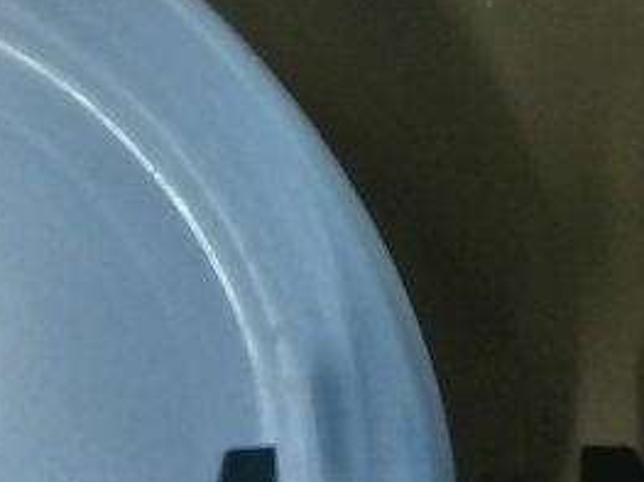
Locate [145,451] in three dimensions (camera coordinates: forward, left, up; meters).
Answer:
(0.173, 0.026, -0.031)

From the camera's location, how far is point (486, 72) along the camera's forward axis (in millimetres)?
150

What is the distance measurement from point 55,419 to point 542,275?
7.5cm

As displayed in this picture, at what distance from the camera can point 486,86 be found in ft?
0.495

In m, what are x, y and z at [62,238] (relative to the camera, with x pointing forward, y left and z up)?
(0.163, 0.037, 0.000)

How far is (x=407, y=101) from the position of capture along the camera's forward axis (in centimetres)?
15.3

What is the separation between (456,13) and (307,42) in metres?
0.020

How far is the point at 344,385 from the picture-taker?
16.0 centimetres

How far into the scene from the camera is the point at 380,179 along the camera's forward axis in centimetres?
15.7

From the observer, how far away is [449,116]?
0.153m

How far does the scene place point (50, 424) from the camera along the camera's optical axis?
0.176 m

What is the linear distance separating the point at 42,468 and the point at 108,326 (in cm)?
2.8

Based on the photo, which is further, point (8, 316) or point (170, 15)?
point (8, 316)

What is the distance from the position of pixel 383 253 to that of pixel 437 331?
1.5 cm

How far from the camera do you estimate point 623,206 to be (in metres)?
0.154

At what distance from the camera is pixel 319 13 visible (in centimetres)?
15.0

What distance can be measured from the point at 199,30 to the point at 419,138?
0.034m

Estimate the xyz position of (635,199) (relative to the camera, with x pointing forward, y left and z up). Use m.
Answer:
(0.154, -0.042, 0.006)
